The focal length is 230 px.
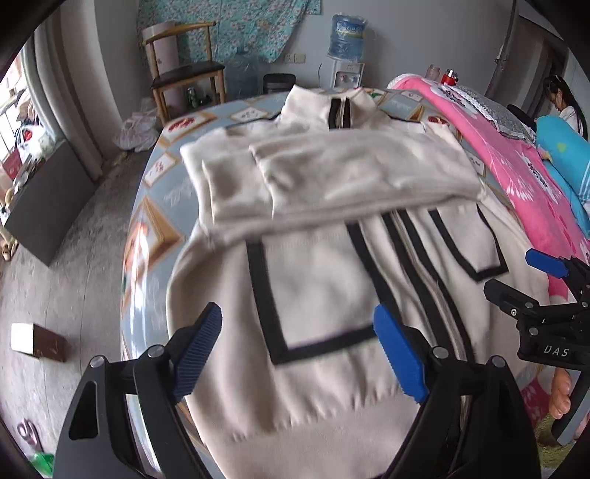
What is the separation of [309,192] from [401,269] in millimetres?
129

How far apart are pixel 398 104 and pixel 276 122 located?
0.337m

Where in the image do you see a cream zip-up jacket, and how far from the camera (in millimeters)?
(325, 280), 198 millimeters

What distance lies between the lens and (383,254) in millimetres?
219

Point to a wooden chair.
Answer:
(184, 63)

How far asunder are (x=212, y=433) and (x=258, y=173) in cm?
26.4

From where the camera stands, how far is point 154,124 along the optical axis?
104.6 centimetres

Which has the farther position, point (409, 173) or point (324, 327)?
point (409, 173)

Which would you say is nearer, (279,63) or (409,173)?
(409,173)

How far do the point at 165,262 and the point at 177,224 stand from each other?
0.050m

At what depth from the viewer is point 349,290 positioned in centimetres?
19.1

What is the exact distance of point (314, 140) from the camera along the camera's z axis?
29.5 cm

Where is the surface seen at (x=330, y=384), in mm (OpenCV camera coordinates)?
(27, 103, 148)

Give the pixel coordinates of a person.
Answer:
[564,103]

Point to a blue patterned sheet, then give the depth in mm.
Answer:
[159, 206], 252 mm

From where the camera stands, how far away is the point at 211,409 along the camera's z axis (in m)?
0.128

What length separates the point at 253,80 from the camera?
50.31 inches

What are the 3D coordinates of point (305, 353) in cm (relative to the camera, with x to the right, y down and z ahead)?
(0.8, 8.2, 16.2)

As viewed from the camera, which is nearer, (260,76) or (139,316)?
(139,316)

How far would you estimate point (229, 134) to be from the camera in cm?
30.8

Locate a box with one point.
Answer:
(37, 341)

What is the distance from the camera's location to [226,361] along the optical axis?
151mm

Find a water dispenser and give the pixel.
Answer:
[347,48]
